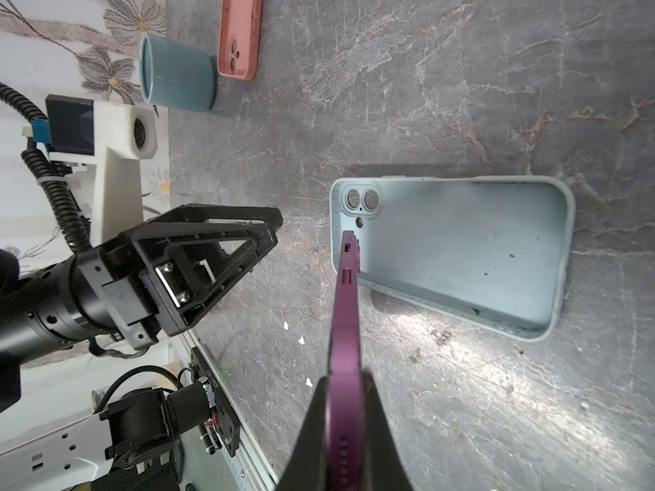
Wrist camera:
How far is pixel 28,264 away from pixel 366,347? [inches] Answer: 26.8 inches.
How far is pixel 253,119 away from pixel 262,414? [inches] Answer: 14.0 inches.
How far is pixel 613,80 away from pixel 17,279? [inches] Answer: 13.4 inches.
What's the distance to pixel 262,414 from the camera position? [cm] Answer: 39.0 centimetres.
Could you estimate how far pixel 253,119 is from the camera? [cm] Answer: 31.9 centimetres.
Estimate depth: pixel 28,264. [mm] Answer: 559 millimetres.
